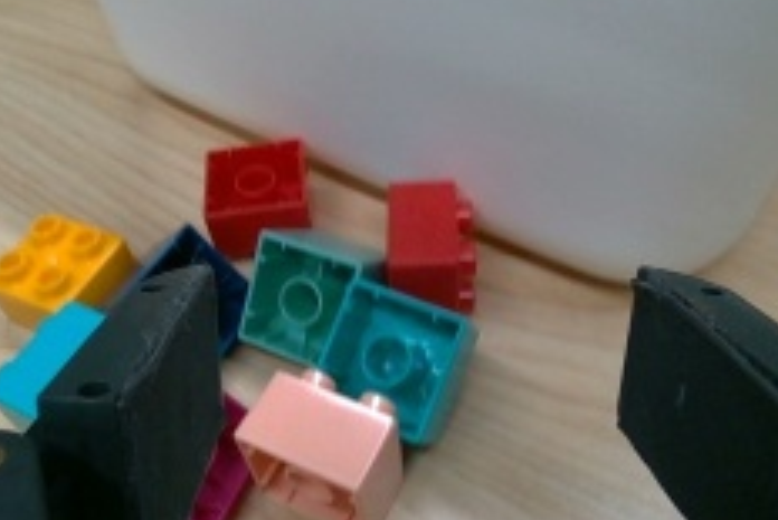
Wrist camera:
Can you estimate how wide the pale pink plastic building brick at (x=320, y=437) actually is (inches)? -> 1.6 inches
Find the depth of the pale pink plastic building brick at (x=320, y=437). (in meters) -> 0.158 meters
